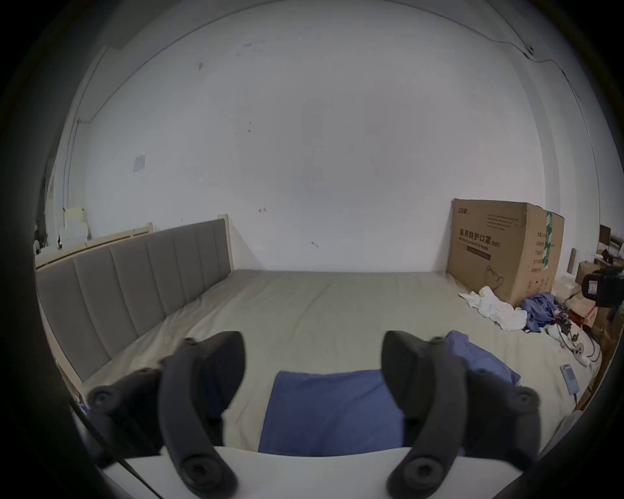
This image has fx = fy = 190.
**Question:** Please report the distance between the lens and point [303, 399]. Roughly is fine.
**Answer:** 33 centimeters

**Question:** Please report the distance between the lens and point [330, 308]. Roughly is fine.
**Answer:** 73 centimeters

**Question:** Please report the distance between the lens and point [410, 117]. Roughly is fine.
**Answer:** 87 centimeters

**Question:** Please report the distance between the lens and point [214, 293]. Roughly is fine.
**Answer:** 86 centimeters

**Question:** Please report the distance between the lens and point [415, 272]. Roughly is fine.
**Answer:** 108 centimeters

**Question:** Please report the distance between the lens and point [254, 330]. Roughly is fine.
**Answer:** 58 centimeters

